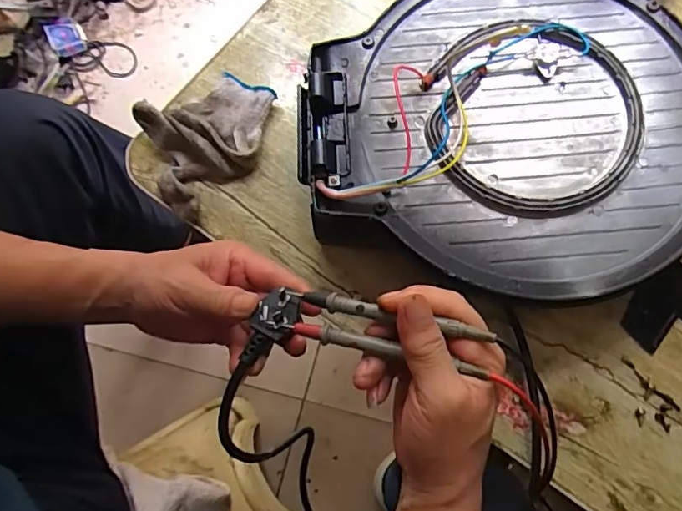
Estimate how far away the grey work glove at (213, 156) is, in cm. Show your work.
Edge pixels: (148, 138), (276, 95)
Actual span: about 12.8 cm
Apparent span = sqrt((276 - 148)^2 + (138 - 95)^2) = 135 px
Focal length: about 490 px
Depth = focal length * actual span / apparent span = 490 * 12.8 / 135 = 46.5 cm
